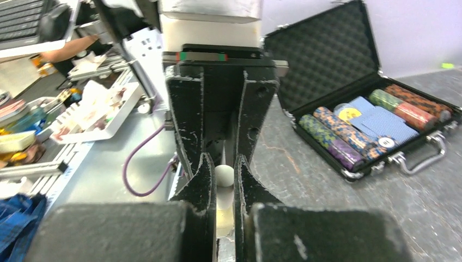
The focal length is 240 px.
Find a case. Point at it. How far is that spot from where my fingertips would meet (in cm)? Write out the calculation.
Where the fingertips would meet: pixel (227, 158), depth ≈ 15.0 cm
Case: pixel (324, 45), depth ≈ 59.5 cm
Forward = object depth − fingertip depth = 59.5 − 15.0 = 44.5 cm
Right of the fingertips ≈ 24.3 cm
Down from the fingertips ≈ -23.7 cm
Total distance = √(forward² + right² + down²) = √(44.5² + 24.3² + (-23.7)²) = 56.0 cm
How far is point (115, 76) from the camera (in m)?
1.20
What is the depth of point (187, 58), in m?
0.14
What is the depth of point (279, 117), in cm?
65.9
